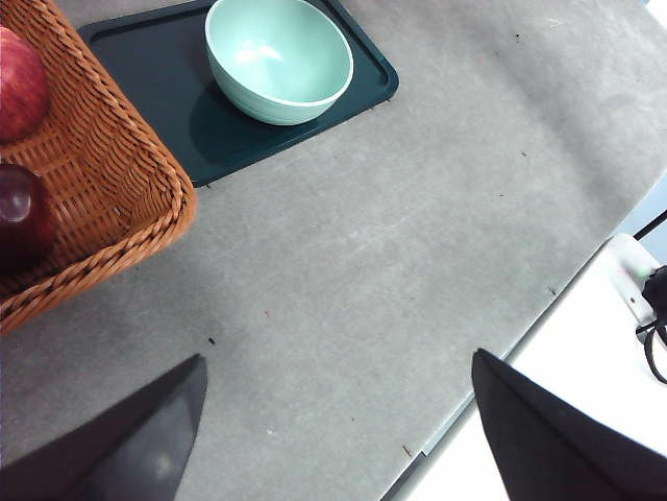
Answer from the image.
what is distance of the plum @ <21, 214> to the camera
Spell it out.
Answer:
Two hundred fifty-five millimetres
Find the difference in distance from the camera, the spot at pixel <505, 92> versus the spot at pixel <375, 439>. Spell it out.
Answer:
Two hundred twenty-four millimetres
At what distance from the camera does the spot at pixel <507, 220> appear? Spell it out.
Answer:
Four hundred seventy-six millimetres
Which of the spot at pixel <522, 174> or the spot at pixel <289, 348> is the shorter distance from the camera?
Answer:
The spot at pixel <289, 348>
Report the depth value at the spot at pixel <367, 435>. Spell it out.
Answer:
Three hundred thirty-seven millimetres
